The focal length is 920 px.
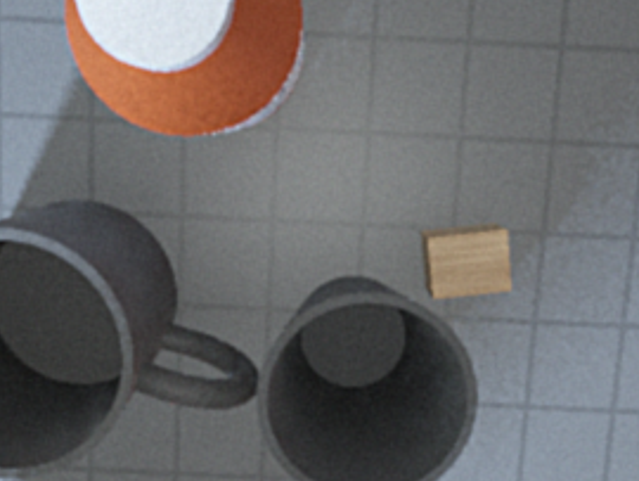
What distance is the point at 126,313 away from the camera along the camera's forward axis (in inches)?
10.22

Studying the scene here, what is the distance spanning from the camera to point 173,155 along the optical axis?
342 millimetres

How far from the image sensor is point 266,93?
23.0cm

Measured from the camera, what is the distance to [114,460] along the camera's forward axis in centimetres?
35.7

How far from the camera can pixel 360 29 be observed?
0.338m

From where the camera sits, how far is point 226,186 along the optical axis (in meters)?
0.344

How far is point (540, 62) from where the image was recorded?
13.39 inches

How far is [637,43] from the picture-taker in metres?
0.340
